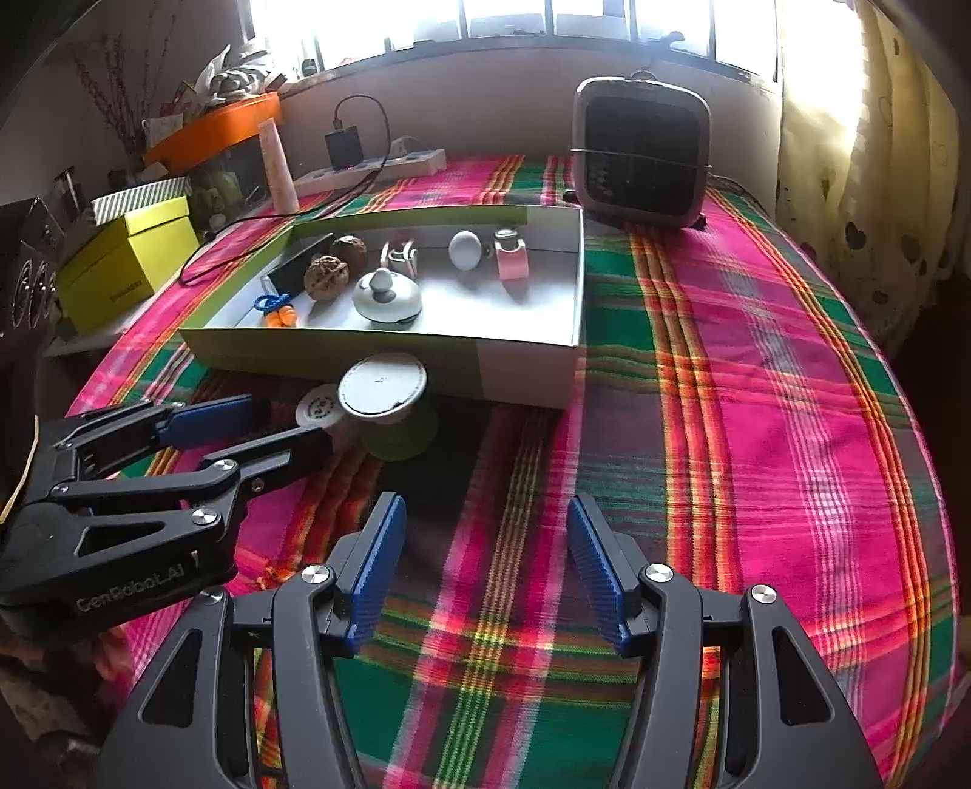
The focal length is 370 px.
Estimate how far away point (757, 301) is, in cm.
20.3
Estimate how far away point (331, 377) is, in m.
0.18
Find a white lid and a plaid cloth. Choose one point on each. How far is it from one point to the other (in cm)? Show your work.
White lid: at (382, 385), depth ≈ 13.5 cm
Plaid cloth: at (736, 425), depth ≈ 14.2 cm
Gap across the image ≈ 15.4 cm
Depth gap = 14.2 − 13.5 = 0.7 cm
Total distance = √(gap across the image² + depth gap²) = √(15.4² + 0.7²) = 15.4 cm
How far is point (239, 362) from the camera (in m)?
0.19
